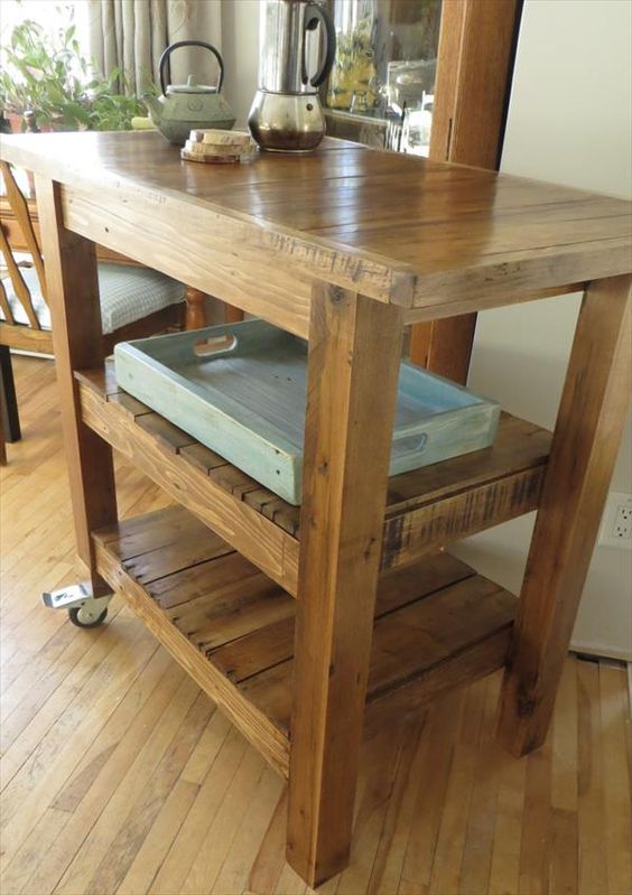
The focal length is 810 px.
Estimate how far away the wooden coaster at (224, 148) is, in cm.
117.7
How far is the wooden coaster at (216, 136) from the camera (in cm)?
118.3
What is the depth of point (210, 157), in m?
1.18
